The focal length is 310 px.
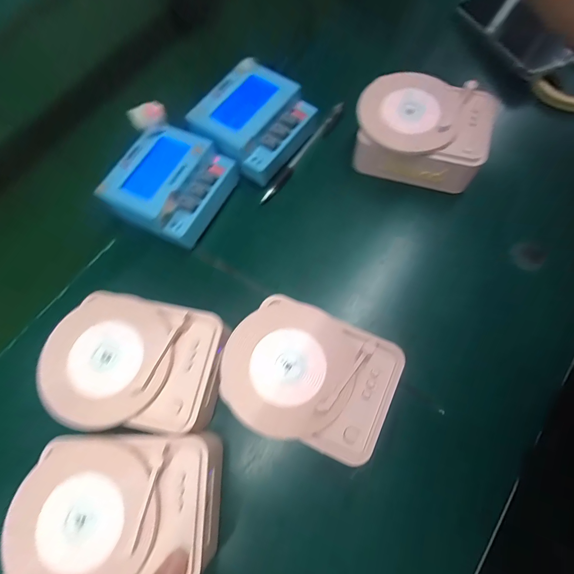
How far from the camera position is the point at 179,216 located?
0.31 meters

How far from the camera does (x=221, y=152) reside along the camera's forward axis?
33.7 centimetres

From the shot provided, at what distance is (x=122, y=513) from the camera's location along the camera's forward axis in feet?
0.67

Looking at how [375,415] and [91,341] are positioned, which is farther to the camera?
[91,341]

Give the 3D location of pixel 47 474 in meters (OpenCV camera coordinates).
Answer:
(-0.170, 0.134, 0.217)

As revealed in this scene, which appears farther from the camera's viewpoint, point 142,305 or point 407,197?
point 407,197

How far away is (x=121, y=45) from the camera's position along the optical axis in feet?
1.56

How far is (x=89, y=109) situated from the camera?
0.53 m

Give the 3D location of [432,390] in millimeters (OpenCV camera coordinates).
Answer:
(191, 137, 389)

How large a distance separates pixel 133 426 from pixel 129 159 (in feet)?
0.84

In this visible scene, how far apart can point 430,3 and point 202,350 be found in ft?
1.76

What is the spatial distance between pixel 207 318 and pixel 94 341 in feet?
0.30

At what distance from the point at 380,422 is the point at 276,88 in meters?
0.35

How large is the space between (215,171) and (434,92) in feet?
0.78

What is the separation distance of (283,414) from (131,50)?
1.802ft

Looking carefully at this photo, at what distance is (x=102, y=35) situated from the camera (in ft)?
1.53

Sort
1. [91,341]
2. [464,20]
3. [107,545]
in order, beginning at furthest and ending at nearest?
[464,20], [91,341], [107,545]

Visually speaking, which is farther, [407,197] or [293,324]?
[407,197]

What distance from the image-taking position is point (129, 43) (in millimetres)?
476

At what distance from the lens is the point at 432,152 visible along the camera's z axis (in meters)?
0.30

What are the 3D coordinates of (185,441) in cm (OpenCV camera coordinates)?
(-7.6, 11.7, 22.6)

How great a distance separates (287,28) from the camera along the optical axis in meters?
0.53

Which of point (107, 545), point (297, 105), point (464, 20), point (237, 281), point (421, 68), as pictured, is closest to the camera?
point (107, 545)
